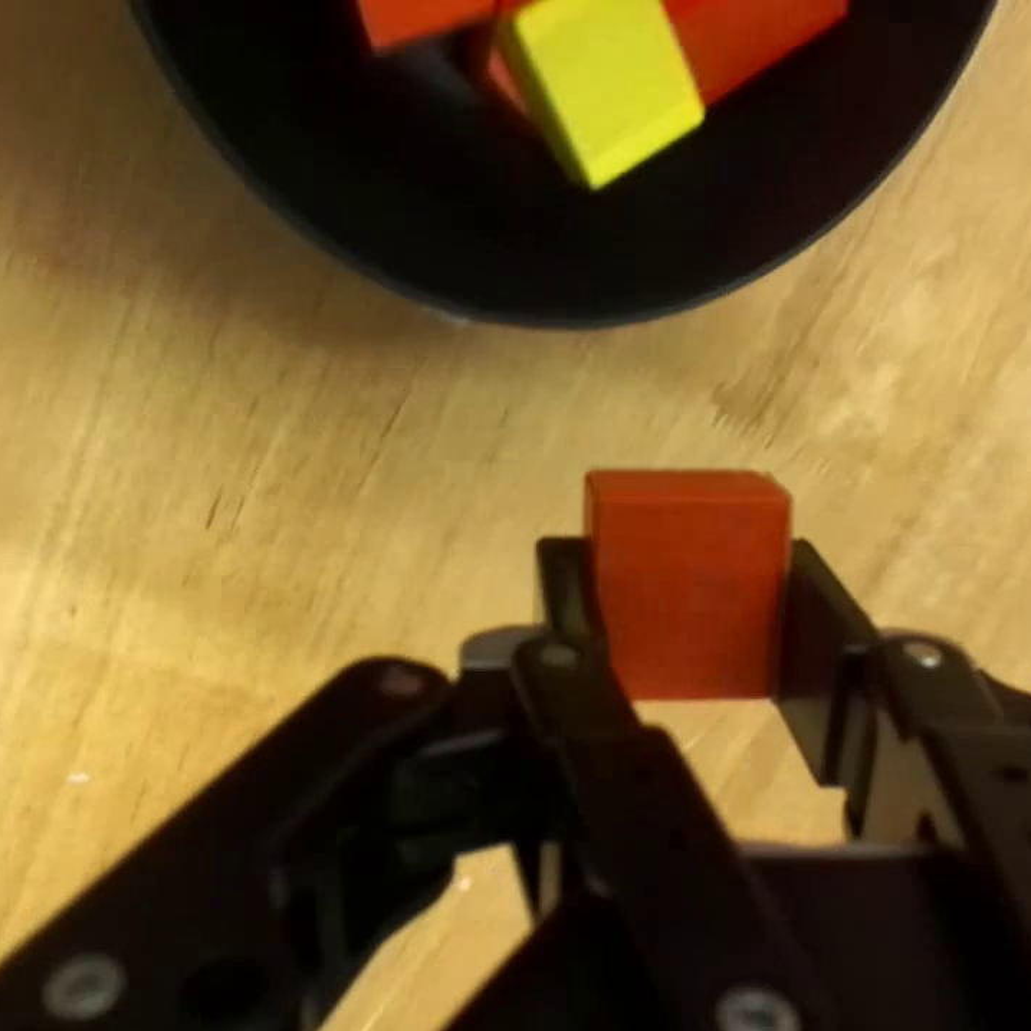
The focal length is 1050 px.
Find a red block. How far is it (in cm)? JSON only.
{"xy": [686, 527], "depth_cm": 14.6}
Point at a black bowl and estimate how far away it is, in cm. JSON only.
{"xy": [399, 167], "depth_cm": 24.5}
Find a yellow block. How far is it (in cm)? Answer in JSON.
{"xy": [596, 62], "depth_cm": 21.1}
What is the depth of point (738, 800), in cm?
36.3
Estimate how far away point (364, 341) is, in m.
0.276
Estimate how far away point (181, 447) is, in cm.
27.8
